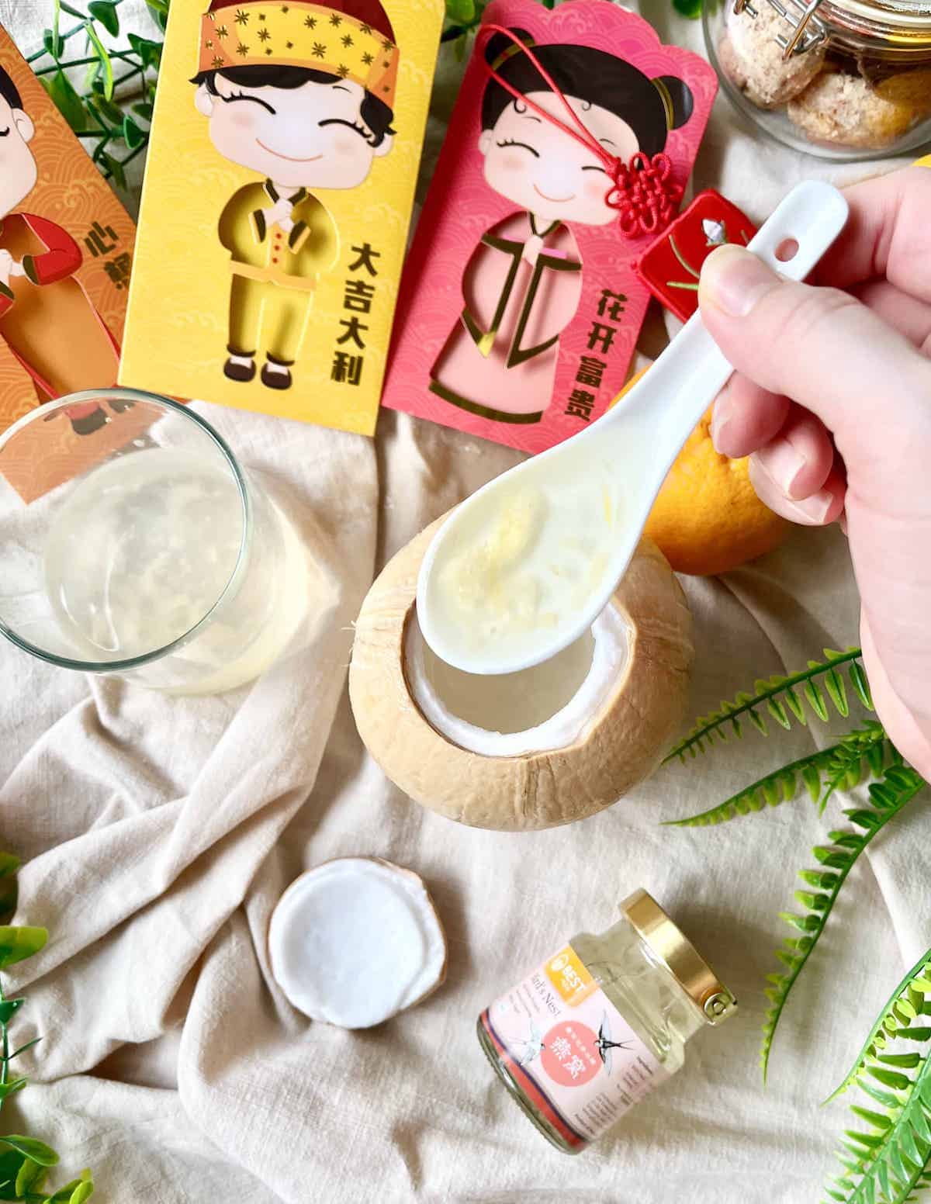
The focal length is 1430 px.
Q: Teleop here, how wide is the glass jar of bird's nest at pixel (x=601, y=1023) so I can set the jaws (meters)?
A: ~0.053m
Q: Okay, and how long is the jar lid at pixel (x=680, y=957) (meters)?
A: ~0.048m
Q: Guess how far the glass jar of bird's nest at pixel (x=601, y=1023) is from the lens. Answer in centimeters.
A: ~44.7cm
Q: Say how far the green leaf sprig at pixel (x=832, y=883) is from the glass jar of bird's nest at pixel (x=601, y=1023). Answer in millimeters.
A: ~89mm
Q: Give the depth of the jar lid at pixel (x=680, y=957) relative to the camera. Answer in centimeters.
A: ~43.7cm
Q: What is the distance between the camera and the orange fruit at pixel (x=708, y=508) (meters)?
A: ~0.450m
